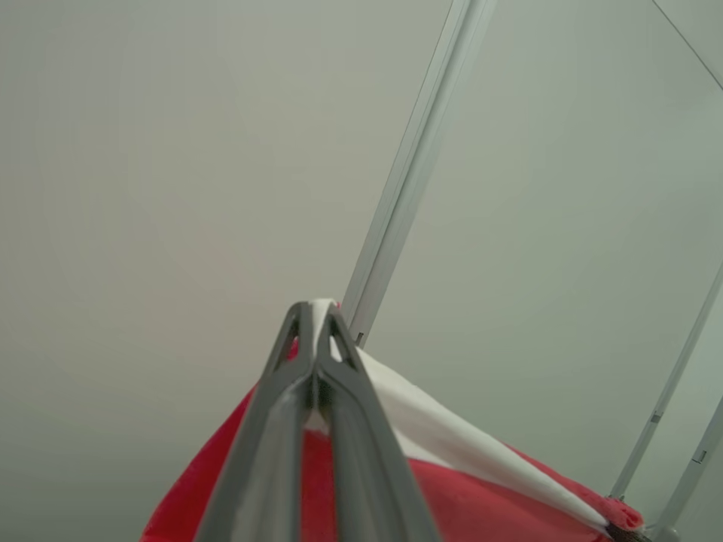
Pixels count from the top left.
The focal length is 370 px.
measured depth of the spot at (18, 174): 0.303 meters
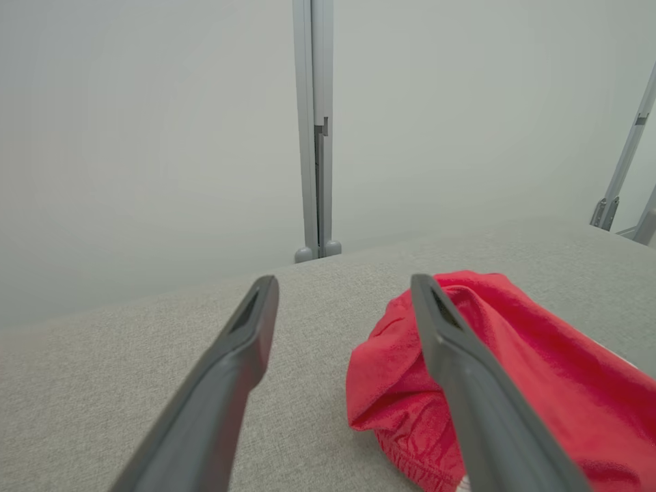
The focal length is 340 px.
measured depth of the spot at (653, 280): 0.368 meters
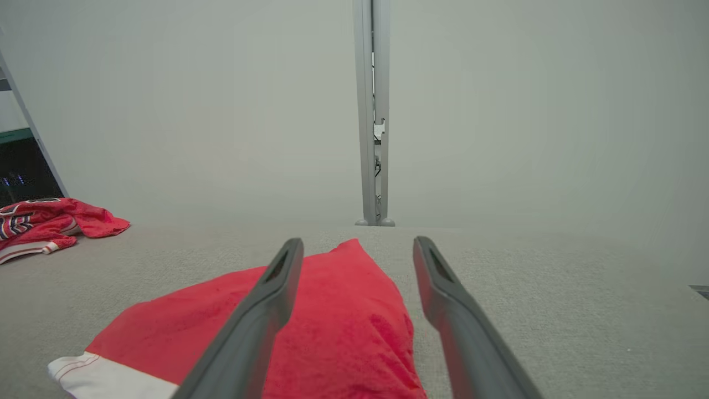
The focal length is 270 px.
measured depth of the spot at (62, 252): 0.405 meters
